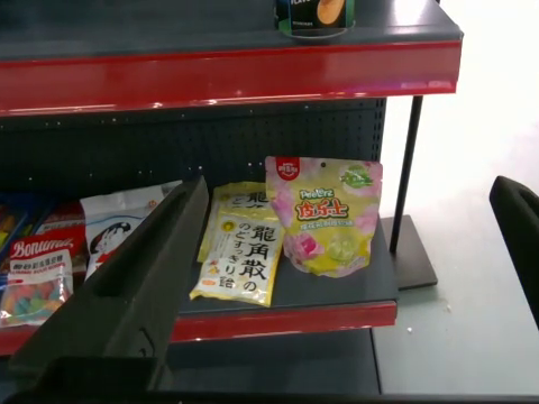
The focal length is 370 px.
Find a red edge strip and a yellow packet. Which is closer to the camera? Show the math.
Red edge strip: at (174, 80), depth ≈ 27.8 cm
Yellow packet: at (323, 190), depth ≈ 54.5 cm
Depths: 27.8 < 54.5
Answer: red edge strip
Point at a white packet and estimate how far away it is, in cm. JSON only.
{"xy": [116, 211], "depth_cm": 67.7}
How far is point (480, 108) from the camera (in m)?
1.80
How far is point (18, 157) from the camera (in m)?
0.71
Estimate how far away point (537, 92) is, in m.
1.87
